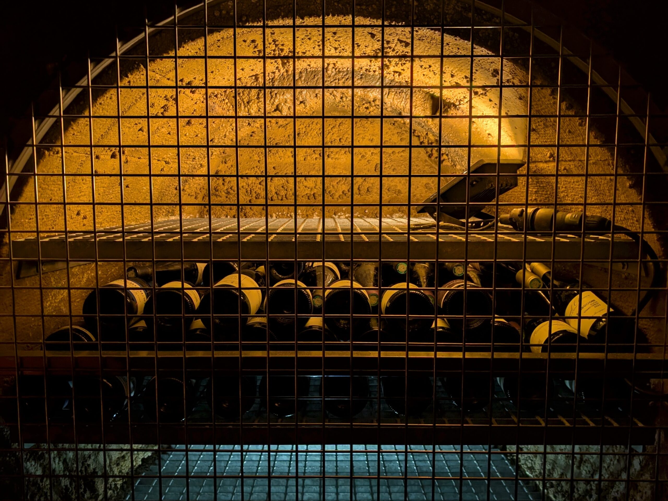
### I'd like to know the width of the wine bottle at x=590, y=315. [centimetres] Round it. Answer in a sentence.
I'd estimate 6 centimetres.

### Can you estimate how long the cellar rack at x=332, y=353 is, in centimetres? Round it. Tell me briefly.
close to 93 centimetres

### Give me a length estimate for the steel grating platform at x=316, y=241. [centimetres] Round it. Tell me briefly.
94 centimetres end to end.

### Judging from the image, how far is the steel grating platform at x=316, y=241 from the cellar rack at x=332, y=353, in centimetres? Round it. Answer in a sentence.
The distance is about 17 centimetres.

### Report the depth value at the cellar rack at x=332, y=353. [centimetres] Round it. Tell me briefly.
76 centimetres or so.

